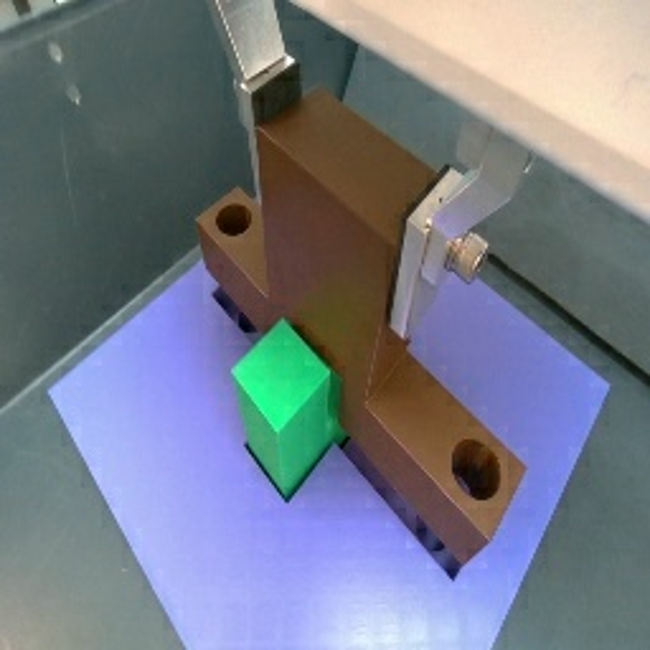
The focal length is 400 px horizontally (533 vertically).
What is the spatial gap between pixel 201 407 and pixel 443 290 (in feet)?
0.53

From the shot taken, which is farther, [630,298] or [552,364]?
[630,298]

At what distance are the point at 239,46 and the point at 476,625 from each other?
198 mm

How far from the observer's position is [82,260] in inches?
11.22

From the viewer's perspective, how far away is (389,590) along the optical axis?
0.18m

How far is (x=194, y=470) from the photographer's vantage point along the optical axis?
20.3 centimetres

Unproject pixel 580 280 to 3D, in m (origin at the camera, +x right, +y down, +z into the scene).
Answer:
(0.205, -0.026, 0.307)

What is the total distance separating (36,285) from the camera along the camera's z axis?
0.27 meters

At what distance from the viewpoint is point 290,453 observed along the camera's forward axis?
0.18 m

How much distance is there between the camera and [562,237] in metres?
0.31

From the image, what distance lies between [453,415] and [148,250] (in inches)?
10.14

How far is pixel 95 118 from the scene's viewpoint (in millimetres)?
264

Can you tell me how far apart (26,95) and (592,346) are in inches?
16.25

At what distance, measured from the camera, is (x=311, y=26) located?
13.89 inches

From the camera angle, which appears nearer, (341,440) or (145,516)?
(145,516)

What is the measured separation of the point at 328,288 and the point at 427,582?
11.5 cm

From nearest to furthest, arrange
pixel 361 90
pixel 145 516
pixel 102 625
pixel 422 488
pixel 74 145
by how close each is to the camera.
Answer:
pixel 422 488 < pixel 145 516 < pixel 102 625 < pixel 74 145 < pixel 361 90

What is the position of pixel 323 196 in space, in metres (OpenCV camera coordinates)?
(0.002, -0.030, 0.124)

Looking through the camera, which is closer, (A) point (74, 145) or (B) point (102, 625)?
(B) point (102, 625)

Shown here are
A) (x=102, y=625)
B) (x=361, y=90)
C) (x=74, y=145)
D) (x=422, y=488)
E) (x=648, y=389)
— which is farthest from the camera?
(x=361, y=90)

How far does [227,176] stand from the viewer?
352mm

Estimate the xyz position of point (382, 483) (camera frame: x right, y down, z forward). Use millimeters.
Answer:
(36, 66, 219)

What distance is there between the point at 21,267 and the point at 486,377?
300 mm
